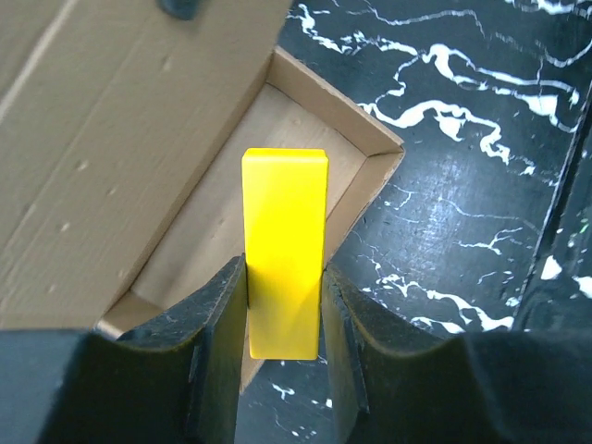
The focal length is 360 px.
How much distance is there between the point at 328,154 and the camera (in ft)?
0.828

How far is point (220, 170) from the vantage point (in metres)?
0.248

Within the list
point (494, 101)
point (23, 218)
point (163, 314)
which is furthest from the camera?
point (494, 101)

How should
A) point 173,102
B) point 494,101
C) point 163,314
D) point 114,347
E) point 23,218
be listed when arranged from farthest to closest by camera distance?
1. point 494,101
2. point 173,102
3. point 23,218
4. point 163,314
5. point 114,347

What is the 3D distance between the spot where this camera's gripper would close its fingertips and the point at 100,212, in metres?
0.088

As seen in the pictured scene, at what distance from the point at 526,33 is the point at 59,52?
0.282 m

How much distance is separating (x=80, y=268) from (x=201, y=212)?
3.62 inches

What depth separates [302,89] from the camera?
21.7cm

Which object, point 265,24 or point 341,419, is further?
point 265,24

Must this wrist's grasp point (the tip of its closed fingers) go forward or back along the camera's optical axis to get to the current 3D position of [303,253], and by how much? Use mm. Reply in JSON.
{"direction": "back", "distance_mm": 20}

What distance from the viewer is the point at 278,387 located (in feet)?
0.853

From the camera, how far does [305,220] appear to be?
125 mm

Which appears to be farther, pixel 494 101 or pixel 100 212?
pixel 494 101

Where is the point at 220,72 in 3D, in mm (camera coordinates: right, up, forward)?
(-33, 73, 174)

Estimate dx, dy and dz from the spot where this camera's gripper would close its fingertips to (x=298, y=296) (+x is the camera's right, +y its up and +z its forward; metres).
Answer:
(0.005, -0.008, -0.013)

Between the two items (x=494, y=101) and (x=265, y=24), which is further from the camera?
(x=494, y=101)

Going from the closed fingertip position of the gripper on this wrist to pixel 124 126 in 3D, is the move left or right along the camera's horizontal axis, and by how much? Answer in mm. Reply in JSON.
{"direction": "left", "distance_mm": 67}

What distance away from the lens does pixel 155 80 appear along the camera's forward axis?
0.491ft

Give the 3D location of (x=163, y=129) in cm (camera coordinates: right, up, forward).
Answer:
(-5.8, 4.4, 16.6)

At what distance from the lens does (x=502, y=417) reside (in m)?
0.031

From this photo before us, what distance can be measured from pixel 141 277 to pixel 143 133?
12.7 cm

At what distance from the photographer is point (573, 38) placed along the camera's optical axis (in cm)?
24.3

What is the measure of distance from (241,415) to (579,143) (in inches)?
11.88

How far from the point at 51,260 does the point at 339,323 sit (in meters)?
0.131

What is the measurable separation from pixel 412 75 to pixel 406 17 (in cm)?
4.3

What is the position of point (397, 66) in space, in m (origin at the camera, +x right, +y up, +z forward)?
(0.077, 0.113, 0.257)

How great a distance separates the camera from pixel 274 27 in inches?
7.35
